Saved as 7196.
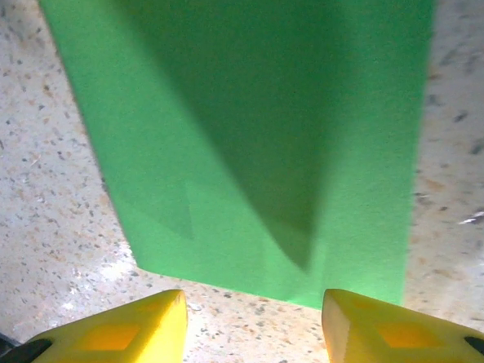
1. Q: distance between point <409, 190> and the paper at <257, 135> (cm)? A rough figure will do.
4cm
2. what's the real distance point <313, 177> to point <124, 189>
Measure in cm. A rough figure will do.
7cm
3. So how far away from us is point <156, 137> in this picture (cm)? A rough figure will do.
10cm
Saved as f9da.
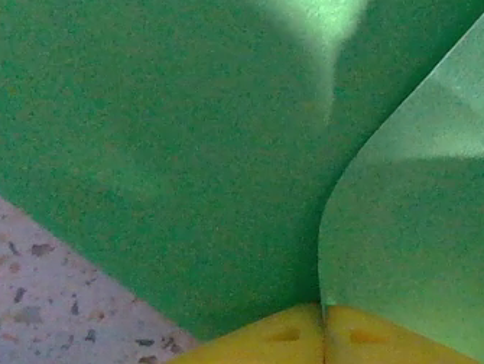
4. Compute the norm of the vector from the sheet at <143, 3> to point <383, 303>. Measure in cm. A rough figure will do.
6cm
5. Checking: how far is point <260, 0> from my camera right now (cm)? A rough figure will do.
8cm
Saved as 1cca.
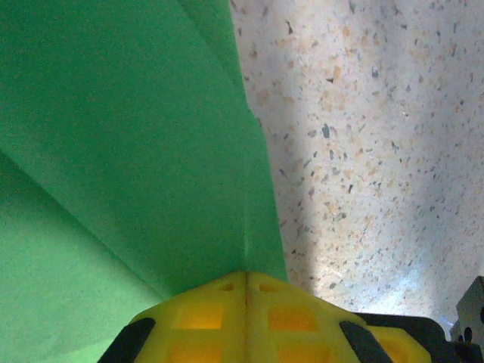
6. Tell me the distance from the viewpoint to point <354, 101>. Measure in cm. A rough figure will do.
10cm
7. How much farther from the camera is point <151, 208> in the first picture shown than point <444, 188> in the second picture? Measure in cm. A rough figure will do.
2cm
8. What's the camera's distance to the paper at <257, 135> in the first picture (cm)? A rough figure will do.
8cm
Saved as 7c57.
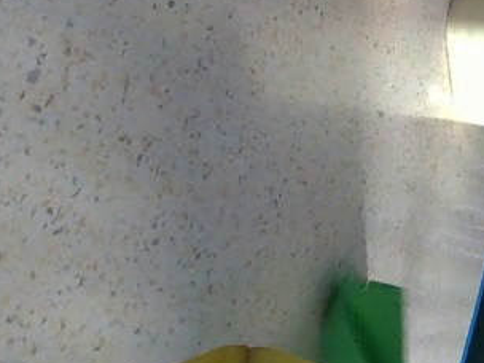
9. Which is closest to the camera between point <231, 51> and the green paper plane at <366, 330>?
point <231, 51>
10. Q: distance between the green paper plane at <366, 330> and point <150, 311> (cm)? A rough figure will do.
17cm
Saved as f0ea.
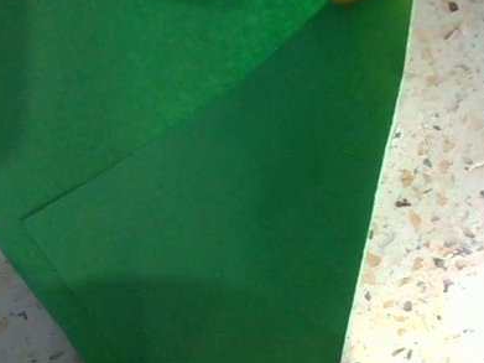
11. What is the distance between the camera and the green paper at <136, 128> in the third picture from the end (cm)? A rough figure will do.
6cm
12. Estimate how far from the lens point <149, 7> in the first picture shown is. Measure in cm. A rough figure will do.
8cm
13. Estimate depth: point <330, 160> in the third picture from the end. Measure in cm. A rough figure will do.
10cm
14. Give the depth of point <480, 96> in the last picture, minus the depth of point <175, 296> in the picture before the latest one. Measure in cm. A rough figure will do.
-16cm
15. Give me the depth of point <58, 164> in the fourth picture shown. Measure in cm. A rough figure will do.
20cm
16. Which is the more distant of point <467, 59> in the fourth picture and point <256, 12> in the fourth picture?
point <467, 59> in the fourth picture
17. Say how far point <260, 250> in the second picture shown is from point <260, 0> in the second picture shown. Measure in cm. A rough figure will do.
4cm
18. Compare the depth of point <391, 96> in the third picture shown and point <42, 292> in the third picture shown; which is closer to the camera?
point <42, 292> in the third picture shown
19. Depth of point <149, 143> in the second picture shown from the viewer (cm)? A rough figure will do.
8cm
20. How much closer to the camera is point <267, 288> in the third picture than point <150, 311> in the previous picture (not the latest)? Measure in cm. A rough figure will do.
17cm
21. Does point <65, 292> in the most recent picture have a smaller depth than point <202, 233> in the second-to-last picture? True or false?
true
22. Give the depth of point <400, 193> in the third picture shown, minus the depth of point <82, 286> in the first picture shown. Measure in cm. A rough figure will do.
-3cm
